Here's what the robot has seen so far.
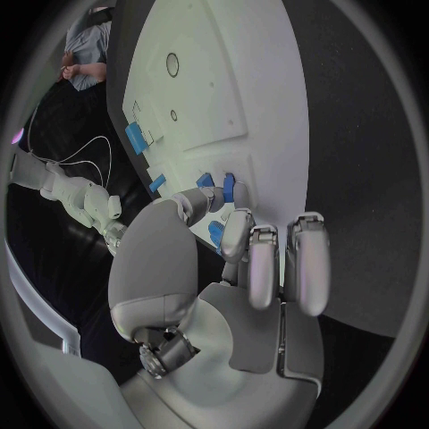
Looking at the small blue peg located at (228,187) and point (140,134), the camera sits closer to the small blue peg located at (228,187).
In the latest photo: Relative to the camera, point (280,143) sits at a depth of 8.2 cm.
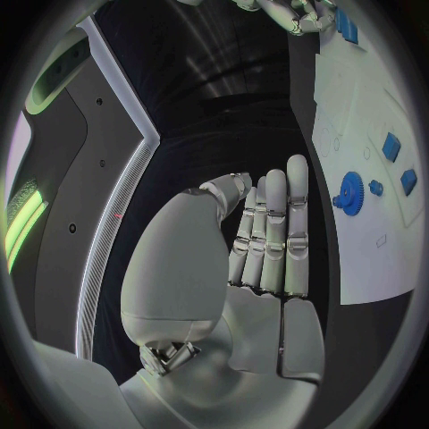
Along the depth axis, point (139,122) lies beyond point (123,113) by 23.6 cm.
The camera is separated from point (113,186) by 131.6 cm.
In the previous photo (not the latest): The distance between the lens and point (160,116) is 15.2 cm.
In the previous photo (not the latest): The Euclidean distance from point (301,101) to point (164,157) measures 23.4 cm.
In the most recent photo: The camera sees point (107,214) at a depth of 124.5 cm.
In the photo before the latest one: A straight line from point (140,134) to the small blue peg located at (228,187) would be 24.1 cm long.
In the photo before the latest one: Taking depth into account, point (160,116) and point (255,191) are 16.5 cm apart.
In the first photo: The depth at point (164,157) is 22.2 cm.
